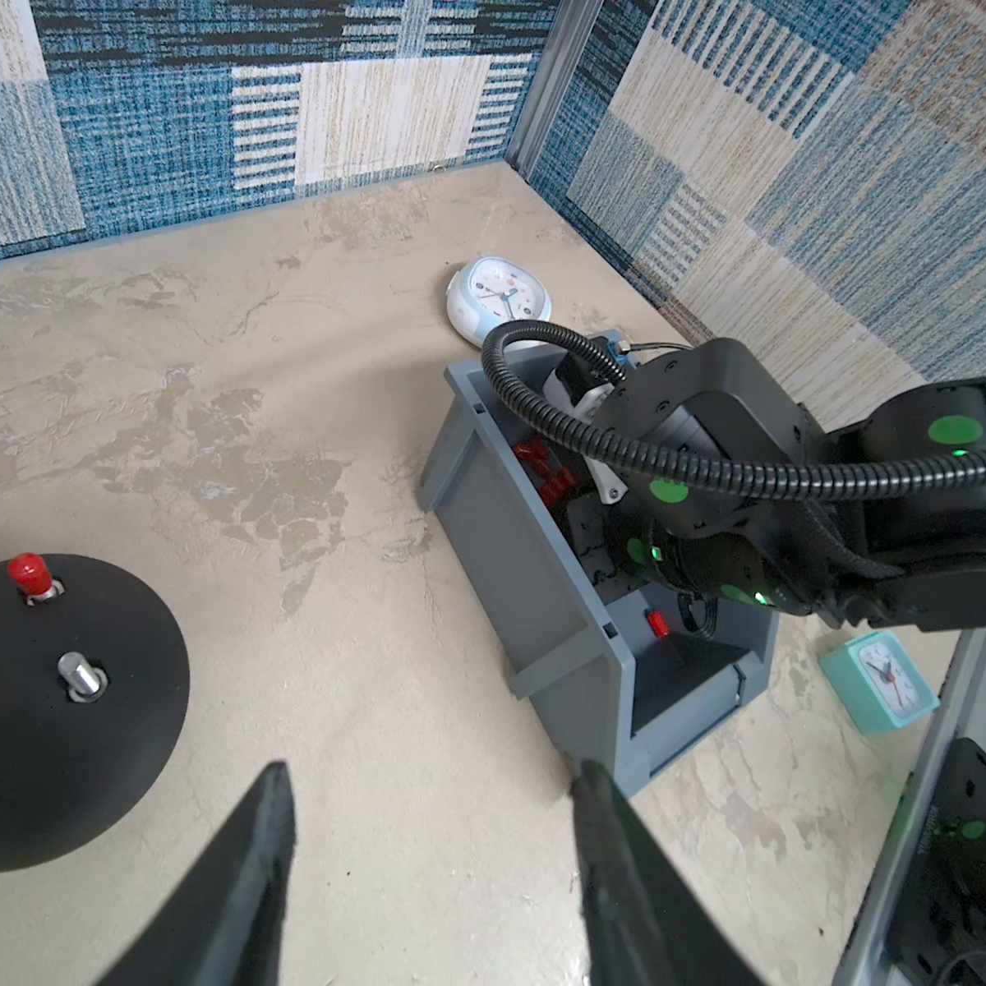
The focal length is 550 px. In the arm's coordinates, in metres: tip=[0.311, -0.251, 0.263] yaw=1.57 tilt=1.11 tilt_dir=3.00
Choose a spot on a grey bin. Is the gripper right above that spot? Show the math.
Grey bin: at (587, 686)
Going straight down, the gripper lands at: (312, 868)
Gap right in the picture ~ 0.132 m
Gap up in the picture ~ 0.075 m
Picture right, in the arm's axes = (cos(yaw), sin(yaw)) = (cos(1.57), sin(1.57)) = (0.001, 1.000)
Picture up, in the arm's axes = (-sin(yaw), cos(yaw)) = (-1.000, 0.001)
Move = gap right * picture right + gap up * picture up = 0.132 * (0.001, 1.000) + 0.075 * (-1.000, 0.001) = (-0.075, 0.132) m
Target = tip + move = (0.311, -0.251) + (-0.075, 0.132) = (0.236, -0.119) m
Distance to move = sqrt((-0.075)**2 + 0.132**2) = 0.152 m
Lined up (within 0.02 m)? 0.152 >= 0.02, so no
